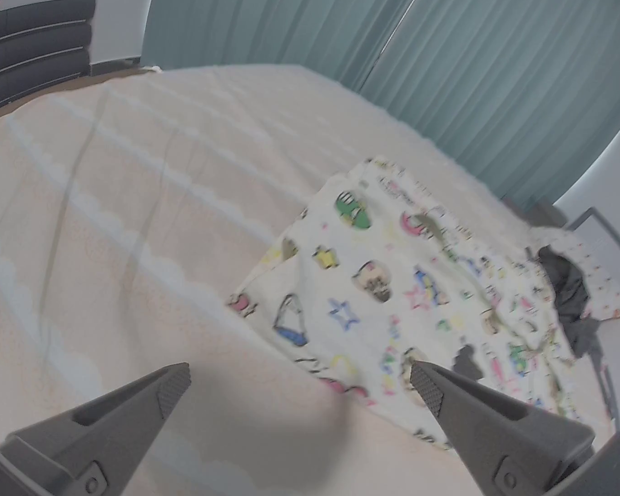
Question: What's the depth to the point at <380, 394> in centimetres? Tell me briefly.
Answer: The range from the camera to the point at <380, 394> is 13.4 centimetres.

Question: How far is the point at <380, 394> from the point at <357, 312> in centimetres? Tell me briefly.
Answer: The straight-line distance between the point at <380, 394> and the point at <357, 312> is 6.2 centimetres.

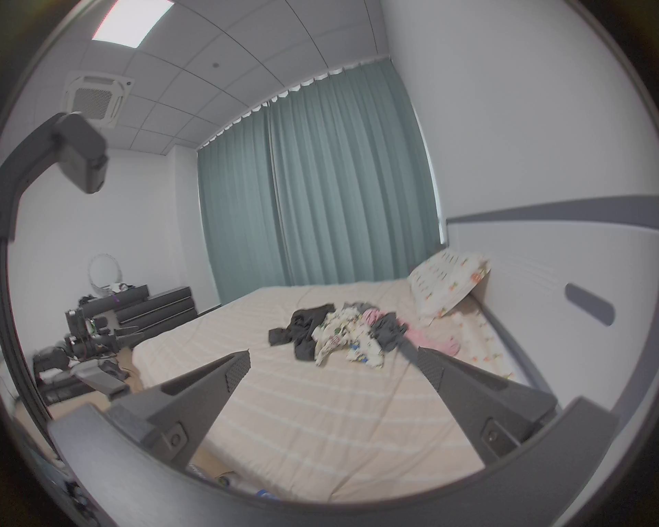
Question: What's the depth to the point at <357, 212> in centimetres? Tell me briefly.
Answer: The range from the camera to the point at <357, 212> is 175.2 centimetres.

Question: How far is the point at <266, 283> from the point at <426, 266> in centimetres? Tell me briefly.
Answer: The straight-line distance between the point at <266, 283> and the point at <426, 266> is 193.2 centimetres.

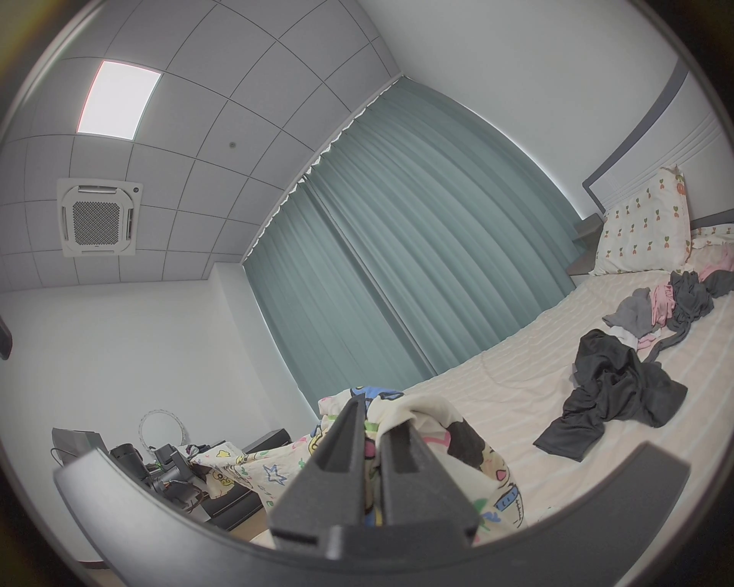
Question: What's the depth to the point at <518, 292> in centimetres? Tell me briefly.
Answer: The range from the camera to the point at <518, 292> is 122.8 centimetres.

Question: How far is the point at <514, 368> from the point at <238, 306> in centimetres? Tell me briefly.
Answer: The straight-line distance between the point at <514, 368> and the point at <238, 306> is 290.4 centimetres.

